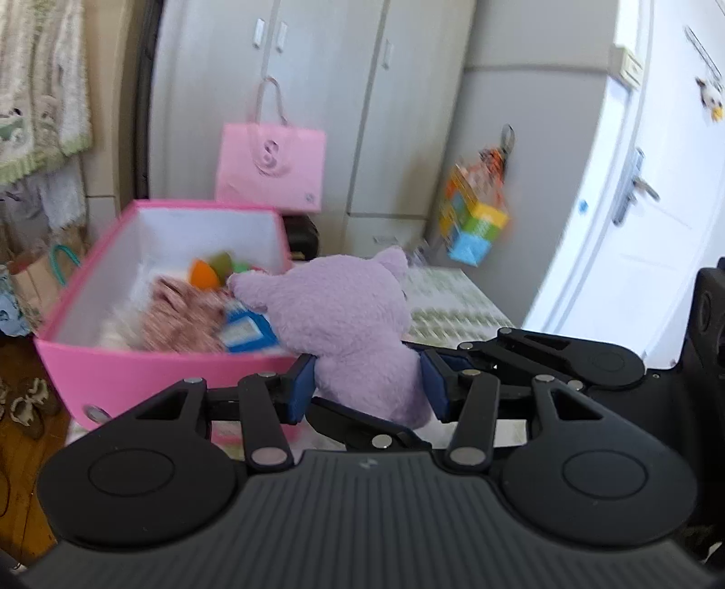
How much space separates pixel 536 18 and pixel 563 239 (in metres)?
0.71

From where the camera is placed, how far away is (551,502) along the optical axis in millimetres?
43

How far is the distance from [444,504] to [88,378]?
9.40 inches

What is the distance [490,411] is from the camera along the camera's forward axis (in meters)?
0.08

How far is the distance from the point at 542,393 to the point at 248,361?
0.17m

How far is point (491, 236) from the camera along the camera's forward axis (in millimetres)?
930

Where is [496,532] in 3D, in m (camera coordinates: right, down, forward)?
(0.021, 0.041, 0.040)

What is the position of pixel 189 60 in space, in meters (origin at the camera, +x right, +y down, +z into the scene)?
(-0.524, -0.654, 0.751)

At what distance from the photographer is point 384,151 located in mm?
1147

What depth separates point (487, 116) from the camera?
1003 millimetres

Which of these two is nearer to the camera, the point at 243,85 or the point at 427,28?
the point at 243,85

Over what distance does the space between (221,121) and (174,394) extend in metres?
1.04

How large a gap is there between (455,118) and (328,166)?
0.54 metres

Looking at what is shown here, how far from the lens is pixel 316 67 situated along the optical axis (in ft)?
2.98

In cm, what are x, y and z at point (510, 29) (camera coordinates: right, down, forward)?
(48.9, -84.3, 82.8)

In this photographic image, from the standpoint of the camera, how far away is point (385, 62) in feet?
3.17

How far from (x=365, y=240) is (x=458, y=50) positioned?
83.8cm

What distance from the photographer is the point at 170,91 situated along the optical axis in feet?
2.56

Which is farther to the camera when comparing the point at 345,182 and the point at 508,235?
the point at 345,182

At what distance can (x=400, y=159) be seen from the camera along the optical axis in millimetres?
1187

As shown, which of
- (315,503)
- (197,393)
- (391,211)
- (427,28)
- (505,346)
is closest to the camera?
(315,503)

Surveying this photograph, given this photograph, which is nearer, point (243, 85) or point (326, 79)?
point (243, 85)

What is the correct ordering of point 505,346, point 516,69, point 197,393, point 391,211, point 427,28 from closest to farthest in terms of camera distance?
point 197,393, point 505,346, point 516,69, point 427,28, point 391,211
